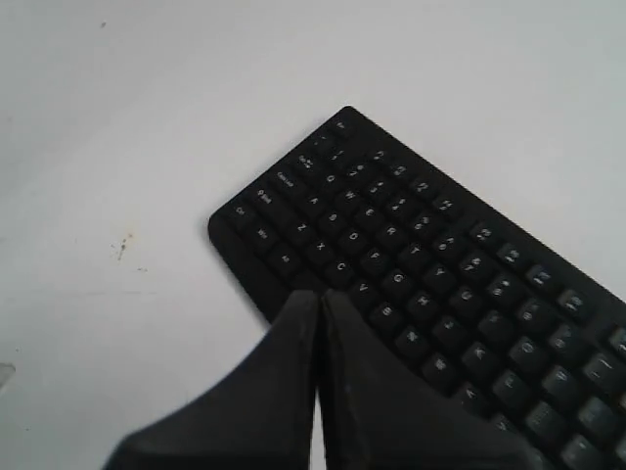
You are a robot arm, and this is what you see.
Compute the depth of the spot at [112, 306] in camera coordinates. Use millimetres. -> 320
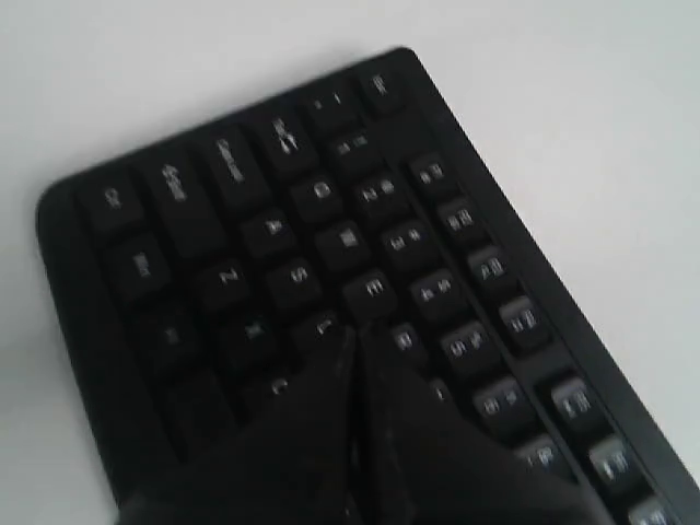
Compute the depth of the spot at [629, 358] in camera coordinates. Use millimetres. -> 184
